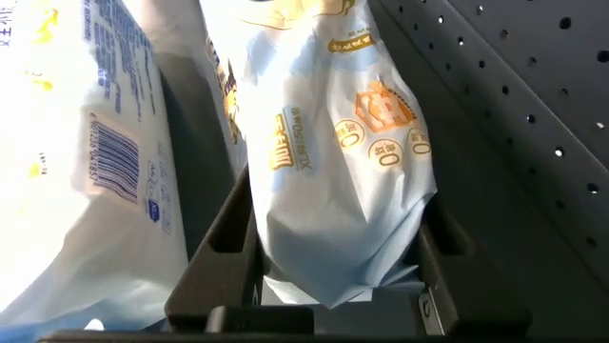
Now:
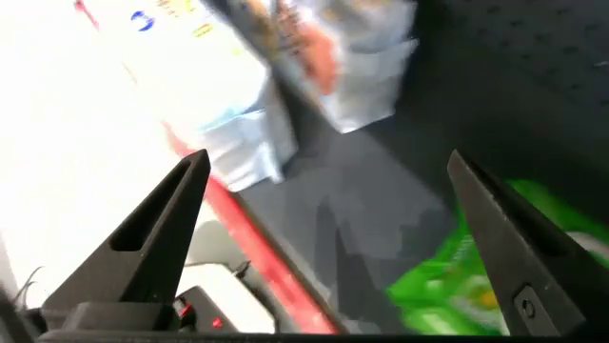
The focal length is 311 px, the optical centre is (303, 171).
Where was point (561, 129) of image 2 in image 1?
out of view
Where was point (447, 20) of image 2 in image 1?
[509, 161]
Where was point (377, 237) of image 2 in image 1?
out of view
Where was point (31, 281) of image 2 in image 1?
out of view
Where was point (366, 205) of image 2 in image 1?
out of view
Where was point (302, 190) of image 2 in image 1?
out of view
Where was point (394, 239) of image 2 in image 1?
out of view
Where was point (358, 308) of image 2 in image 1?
out of view
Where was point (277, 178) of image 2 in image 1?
out of view
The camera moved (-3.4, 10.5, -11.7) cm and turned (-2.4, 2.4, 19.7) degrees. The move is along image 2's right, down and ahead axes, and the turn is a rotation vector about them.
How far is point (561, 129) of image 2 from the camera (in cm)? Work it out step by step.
Match in image 1: out of view, so can't triangulate
Depth by eye: about 28.6 cm
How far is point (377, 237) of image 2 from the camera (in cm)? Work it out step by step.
Match in image 1: out of view, so can't triangulate
Depth by eye: about 26.1 cm
